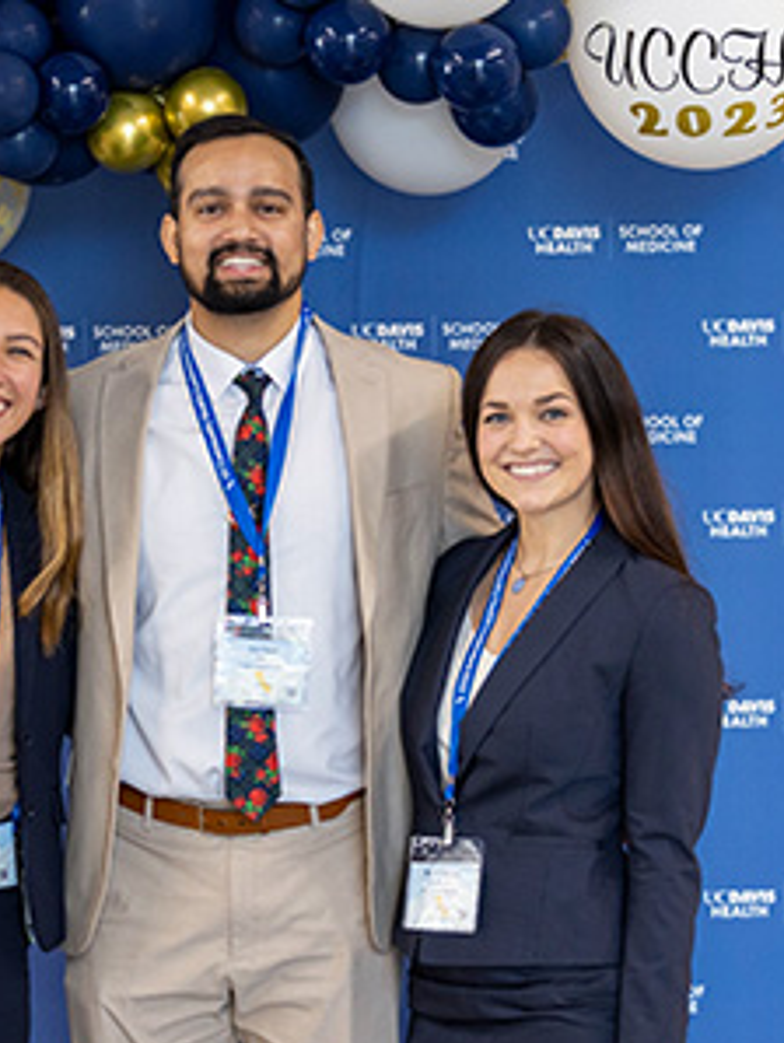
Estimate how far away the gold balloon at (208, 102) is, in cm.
278.7
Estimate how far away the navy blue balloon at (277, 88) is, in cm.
282.8
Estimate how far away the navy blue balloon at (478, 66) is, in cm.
267.6
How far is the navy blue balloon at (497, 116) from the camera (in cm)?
277.0
